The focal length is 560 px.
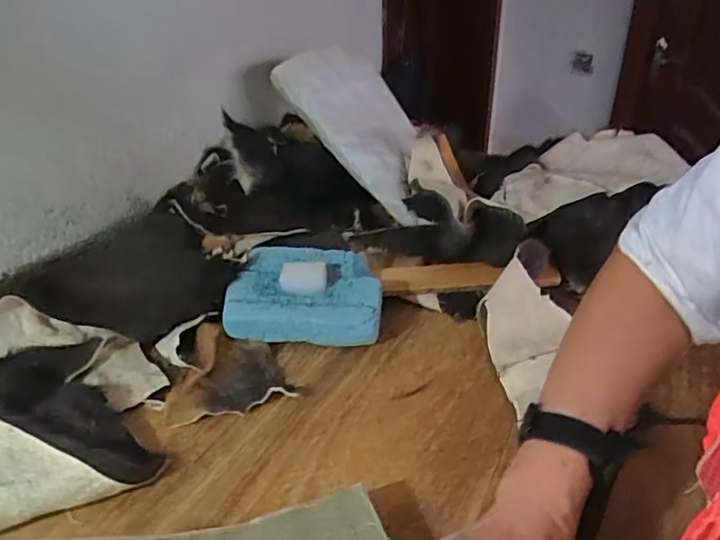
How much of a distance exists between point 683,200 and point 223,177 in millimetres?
648

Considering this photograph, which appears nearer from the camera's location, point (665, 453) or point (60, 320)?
point (665, 453)

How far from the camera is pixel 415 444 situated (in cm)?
50.9

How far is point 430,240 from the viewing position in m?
0.752

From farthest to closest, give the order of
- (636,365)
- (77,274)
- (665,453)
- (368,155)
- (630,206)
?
(368,155) > (630,206) > (77,274) > (665,453) > (636,365)

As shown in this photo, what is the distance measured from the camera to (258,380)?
1.962 feet

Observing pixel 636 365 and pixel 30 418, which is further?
pixel 30 418

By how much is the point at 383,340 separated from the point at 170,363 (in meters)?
0.234

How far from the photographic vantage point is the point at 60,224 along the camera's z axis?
700 mm

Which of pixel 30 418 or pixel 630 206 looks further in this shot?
pixel 630 206

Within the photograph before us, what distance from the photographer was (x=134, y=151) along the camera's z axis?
2.625 feet

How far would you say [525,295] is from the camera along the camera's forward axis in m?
0.643

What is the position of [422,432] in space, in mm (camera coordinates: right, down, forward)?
(59, 151, 522)

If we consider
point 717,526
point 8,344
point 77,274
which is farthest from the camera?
point 77,274

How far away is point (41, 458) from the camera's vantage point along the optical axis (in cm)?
46.1

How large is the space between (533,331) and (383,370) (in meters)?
0.171

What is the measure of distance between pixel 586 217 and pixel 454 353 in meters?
0.282

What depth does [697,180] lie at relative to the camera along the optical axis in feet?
1.160

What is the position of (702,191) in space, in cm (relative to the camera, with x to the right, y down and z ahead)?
(21.8, -5.0, 34.6)

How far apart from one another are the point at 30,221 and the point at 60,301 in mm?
104

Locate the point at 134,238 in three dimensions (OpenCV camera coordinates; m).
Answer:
(-0.271, -0.038, 0.701)

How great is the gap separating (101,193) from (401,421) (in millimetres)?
483

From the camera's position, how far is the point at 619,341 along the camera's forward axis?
0.396m
